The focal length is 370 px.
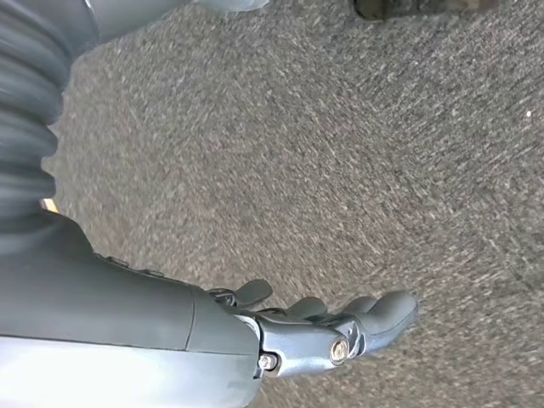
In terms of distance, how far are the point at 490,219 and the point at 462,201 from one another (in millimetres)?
35

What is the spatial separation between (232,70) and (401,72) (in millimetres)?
263

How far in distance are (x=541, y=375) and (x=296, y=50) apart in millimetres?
498

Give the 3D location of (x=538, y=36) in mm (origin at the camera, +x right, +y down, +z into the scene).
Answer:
(265, -168, 343)

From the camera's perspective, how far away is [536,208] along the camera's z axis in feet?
1.19

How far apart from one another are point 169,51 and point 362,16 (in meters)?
0.35

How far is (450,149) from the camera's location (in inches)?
15.96

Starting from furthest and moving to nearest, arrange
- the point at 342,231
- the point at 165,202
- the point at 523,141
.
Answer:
the point at 165,202
the point at 342,231
the point at 523,141

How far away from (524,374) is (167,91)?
672mm

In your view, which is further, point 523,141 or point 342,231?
point 342,231

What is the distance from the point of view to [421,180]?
0.43m

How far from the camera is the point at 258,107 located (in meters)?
0.55

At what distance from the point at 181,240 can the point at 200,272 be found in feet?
0.23

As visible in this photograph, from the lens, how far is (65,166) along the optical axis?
90.3 centimetres

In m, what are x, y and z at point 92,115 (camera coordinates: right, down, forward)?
(-0.380, -0.189, 0.808)

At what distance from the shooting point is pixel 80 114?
83.3 centimetres

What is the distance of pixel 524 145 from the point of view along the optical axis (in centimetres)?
36.2

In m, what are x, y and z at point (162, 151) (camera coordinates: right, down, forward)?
(-0.199, -0.096, 0.693)

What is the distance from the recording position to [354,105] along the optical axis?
1.525 feet

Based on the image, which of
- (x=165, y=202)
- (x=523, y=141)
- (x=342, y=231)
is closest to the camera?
(x=523, y=141)

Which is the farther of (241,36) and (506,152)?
(241,36)

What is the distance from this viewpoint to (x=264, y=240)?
0.58m

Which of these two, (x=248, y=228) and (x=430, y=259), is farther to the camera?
(x=248, y=228)
